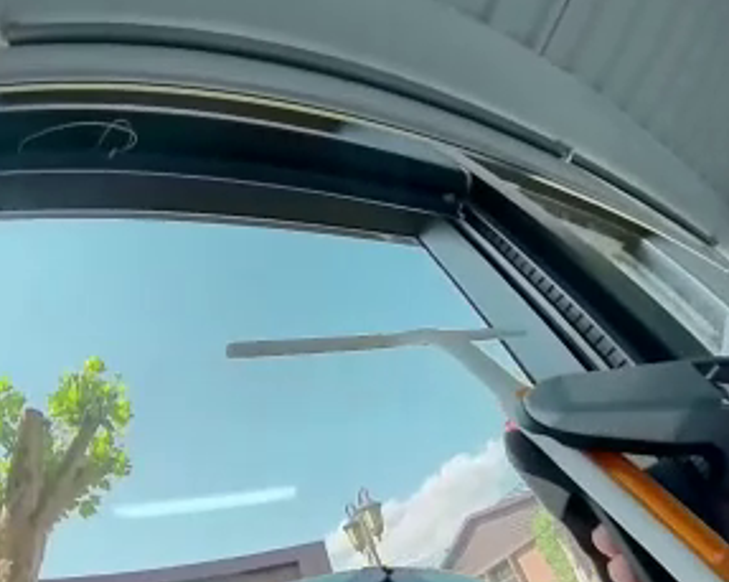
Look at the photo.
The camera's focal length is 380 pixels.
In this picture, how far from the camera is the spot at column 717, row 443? 9.3 centimetres
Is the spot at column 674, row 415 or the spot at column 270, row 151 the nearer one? The spot at column 674, row 415
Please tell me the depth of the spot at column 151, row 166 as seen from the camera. 33.1 centimetres
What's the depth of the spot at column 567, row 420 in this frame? 11.9 centimetres
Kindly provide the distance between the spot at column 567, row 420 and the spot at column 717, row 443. 5.4 centimetres
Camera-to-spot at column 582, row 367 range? 28.2 centimetres
